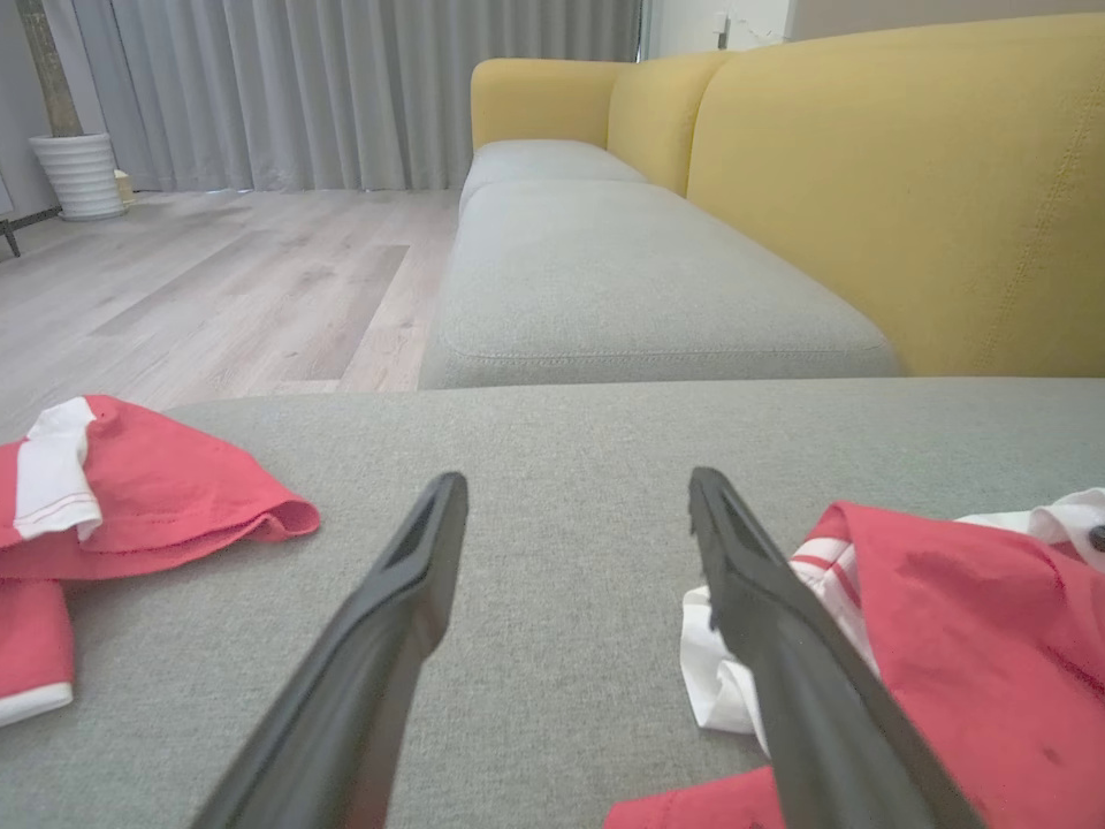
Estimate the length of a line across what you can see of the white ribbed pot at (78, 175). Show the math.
Real span ≈ 28.0 cm
Endpoints: (51, 182), (114, 167)
Span in pixels = sqrt((114 - 51)^2 + (182 - 167)^2) = 65 px
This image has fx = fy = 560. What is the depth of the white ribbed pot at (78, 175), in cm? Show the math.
Distance from the camera = focal length * real span / span in pixels = 560 * 28.0 / 65 = 241.2 cm
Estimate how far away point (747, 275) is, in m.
0.752
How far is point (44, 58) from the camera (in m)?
2.352
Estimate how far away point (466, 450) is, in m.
0.355
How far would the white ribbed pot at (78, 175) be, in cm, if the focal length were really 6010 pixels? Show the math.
Distance from the camera = focal length * real span / span in pixels = 6010 * 28.0 / 65 = 2588.9 cm
